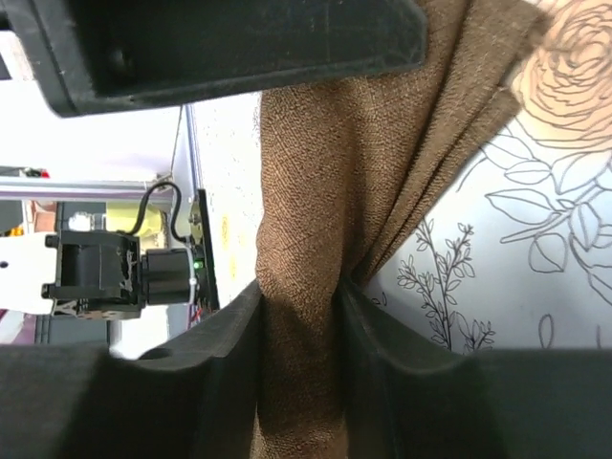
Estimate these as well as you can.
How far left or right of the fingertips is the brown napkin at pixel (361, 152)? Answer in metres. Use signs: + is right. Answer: 0.019
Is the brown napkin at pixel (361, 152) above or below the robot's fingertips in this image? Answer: above
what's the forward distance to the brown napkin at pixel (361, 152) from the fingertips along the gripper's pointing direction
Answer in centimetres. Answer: 1.4
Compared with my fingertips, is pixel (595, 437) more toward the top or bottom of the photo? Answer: bottom
